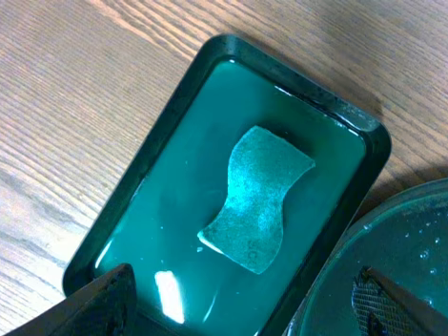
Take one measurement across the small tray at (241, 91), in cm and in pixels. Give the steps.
True span ≈ 19.3 cm
Opposite edges: (135, 157), (319, 270)
Span in pixels = √((319 - 135)² + (270 - 157)²) = 216 px
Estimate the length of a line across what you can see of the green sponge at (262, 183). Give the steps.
True span ≈ 11.9 cm
Opposite edges: (231, 258), (281, 139)
Span in pixels = √((281 - 231)² + (258 - 139)²) = 129 px
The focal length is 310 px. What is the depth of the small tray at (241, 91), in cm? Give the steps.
Distance = focal length · true span / span in pixels = 310 · 19.3 / 216 = 27.7 cm
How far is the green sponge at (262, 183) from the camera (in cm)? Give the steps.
Distance = focal length · true span / span in pixels = 310 · 11.9 / 129 = 28.6 cm
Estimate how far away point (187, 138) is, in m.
0.303
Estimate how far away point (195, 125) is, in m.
0.304
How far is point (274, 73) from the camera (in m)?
0.298
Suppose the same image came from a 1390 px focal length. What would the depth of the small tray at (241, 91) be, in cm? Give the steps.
Distance = focal length · true span / span in pixels = 1390 · 19.3 / 216 = 124.2 cm
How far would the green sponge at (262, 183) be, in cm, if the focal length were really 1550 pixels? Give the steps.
Distance = focal length · true span / span in pixels = 1550 · 11.9 / 129 = 143.0 cm
